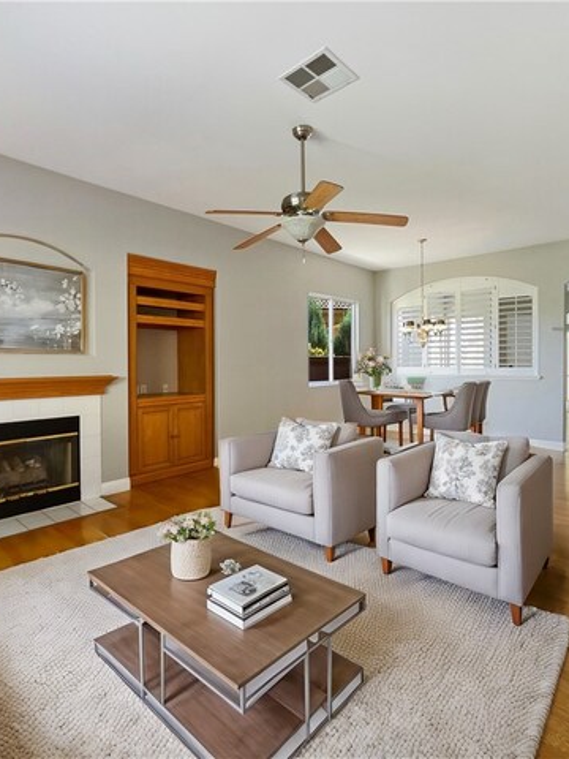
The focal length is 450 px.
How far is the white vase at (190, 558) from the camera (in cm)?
193.8
